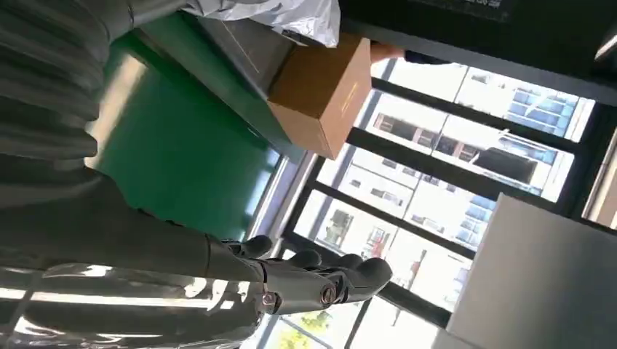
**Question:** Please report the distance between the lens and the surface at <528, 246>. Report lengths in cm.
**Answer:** 230.2 cm

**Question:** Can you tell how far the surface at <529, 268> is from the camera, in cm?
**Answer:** 223.1 cm

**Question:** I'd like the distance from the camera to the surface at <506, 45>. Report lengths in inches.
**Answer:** 16.6 in

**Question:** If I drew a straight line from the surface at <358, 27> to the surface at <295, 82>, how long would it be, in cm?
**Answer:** 13.9 cm

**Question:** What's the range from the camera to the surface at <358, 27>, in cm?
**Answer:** 49.5 cm

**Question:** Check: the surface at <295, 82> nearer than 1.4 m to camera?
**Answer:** yes

